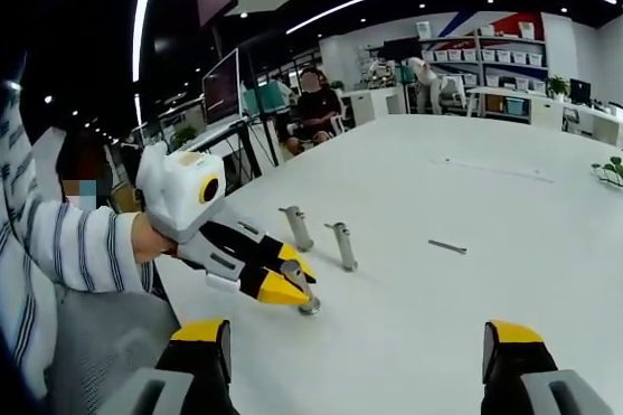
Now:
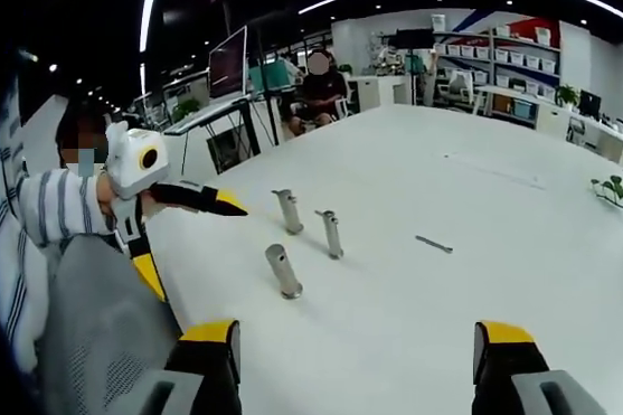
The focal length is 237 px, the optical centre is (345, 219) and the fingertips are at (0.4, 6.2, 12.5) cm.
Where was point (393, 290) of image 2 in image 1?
[410, 296]
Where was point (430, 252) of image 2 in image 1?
[443, 254]
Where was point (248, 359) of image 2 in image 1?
[269, 378]
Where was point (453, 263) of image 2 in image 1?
[466, 264]
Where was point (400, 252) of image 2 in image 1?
[414, 258]
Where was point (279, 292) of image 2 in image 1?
[297, 309]
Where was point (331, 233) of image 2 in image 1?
[344, 245]
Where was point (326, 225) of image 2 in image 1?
[337, 237]
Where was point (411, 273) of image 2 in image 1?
[426, 278]
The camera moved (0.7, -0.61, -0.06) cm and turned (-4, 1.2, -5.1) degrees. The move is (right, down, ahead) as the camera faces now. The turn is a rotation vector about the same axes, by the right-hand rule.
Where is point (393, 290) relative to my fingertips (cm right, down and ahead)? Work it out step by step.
Same point in image 1: (410, 296)
Lens distortion: small
With the camera's turn undone = (410, 296) rotated by (4, -1.2, 5.1) degrees = (397, 283)
Shift in y = 283 − 290 = -7 px, too small to triangulate
Depth ≈ 24.3 cm
Right of the camera ≈ 5.2 cm
Down from the camera ≈ 7.6 cm
From the fingertips = (right, down, depth) − fingertips = (5.2, 7.6, 24.3) − (0.4, 6.2, 12.5) = (4.8, 1.4, 11.8) cm
Between the fingers? no
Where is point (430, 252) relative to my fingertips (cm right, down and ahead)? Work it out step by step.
Same point in image 1: (443, 254)
Lens distortion: small
With the camera's turn undone = (443, 254) rotated by (4, -1.2, 5.1) degrees = (434, 245)
Shift in y = 245 − 252 = -7 px, too small to triangulate
Depth ≈ 28.1 cm
Right of the camera ≈ 10.6 cm
Down from the camera ≈ 4.0 cm
From the fingertips = (right, down, depth) − fingertips = (10.6, 4.0, 28.1) − (0.4, 6.2, 12.5) = (10.2, -2.2, 15.6) cm
Between the fingers? no
